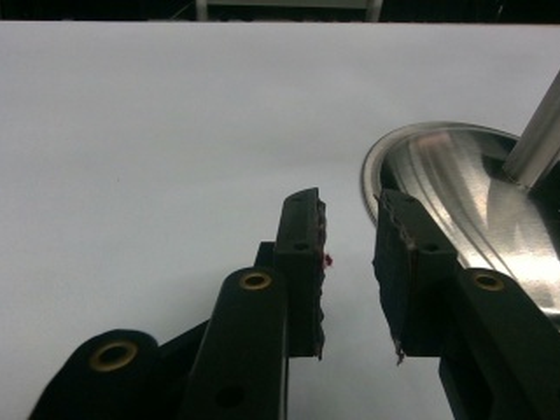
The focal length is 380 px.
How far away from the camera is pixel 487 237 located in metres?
0.163

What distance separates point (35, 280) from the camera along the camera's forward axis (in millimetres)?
139

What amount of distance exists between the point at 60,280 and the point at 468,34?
1.359 feet

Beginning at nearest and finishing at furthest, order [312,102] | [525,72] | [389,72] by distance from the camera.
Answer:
1. [312,102]
2. [389,72]
3. [525,72]

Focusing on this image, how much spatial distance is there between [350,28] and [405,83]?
0.105 m

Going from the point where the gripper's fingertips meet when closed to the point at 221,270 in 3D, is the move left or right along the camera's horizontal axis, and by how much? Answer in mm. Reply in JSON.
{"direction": "left", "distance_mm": 42}

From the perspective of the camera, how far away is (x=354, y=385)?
0.118 metres

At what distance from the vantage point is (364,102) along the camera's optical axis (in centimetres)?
25.1

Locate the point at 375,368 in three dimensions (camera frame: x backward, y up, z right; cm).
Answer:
(-12.2, -5.2, 3.2)

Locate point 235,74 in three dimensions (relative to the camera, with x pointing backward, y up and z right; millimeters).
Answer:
(-263, 93, -30)

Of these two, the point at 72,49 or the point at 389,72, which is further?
the point at 389,72

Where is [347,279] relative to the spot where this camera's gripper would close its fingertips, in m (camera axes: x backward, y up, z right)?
(-0.037, -0.025, 0.007)

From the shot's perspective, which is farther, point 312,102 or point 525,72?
point 525,72

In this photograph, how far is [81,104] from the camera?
221mm

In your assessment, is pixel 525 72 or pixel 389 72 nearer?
pixel 389 72

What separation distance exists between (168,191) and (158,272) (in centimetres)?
4.5

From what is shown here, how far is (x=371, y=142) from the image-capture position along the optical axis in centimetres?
21.8

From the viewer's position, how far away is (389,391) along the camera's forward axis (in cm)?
11.7

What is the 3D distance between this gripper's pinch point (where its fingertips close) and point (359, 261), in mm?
49

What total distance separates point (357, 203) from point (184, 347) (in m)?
0.128

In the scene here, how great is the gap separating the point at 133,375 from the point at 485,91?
12.22 inches

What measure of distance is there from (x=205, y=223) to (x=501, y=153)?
6.63 inches

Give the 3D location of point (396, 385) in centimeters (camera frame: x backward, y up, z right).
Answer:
(-11.9, -5.6, 3.7)

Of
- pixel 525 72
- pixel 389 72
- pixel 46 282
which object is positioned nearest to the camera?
pixel 46 282

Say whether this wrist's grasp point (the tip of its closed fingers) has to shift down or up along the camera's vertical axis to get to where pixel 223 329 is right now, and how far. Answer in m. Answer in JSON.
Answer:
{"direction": "down", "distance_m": 0.017}

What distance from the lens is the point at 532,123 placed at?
15.7 cm

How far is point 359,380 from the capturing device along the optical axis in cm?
12.0
